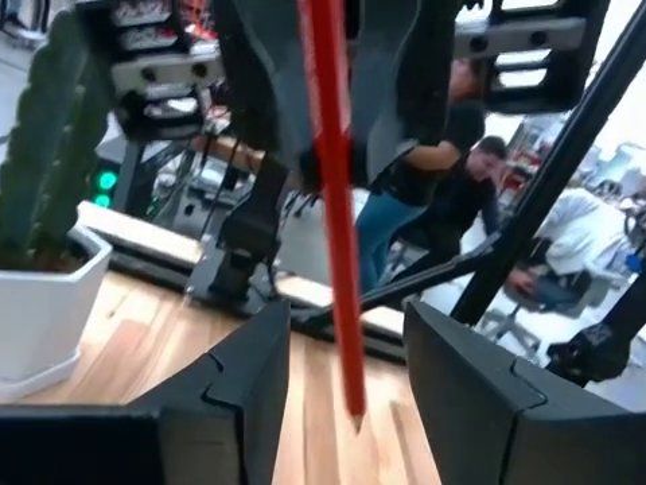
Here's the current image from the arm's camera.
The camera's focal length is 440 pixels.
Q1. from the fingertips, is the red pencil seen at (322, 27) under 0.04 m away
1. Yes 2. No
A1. 2

